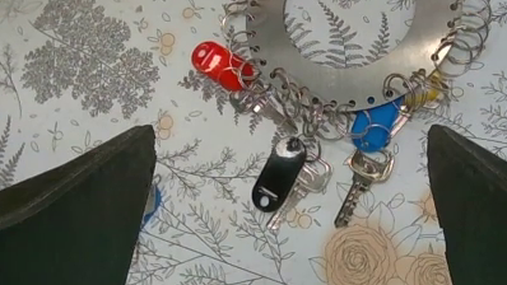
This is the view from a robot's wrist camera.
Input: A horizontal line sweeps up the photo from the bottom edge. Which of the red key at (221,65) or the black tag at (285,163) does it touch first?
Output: The black tag
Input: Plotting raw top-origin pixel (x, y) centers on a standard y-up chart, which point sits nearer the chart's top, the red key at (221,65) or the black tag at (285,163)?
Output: The black tag
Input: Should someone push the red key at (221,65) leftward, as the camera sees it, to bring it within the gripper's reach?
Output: No
